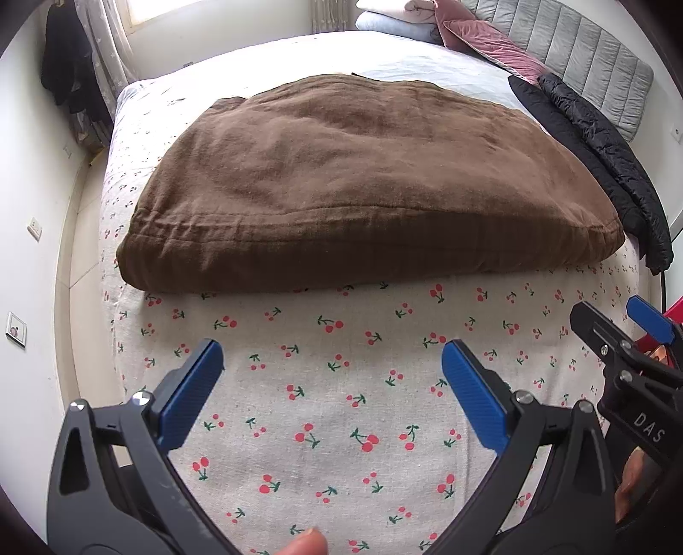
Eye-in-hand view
[INFO] distance to point (525, 103) minus distance to point (533, 168) (centimeters): 25.3
[INFO] distance to point (460, 144) minus distance to point (136, 331) (centimeters): 5.5
[INFO] distance to point (282, 144) minus distance to point (139, 374) (centimeters): 7.8
[INFO] point (468, 454) depth estimate (centimeters): 13.9
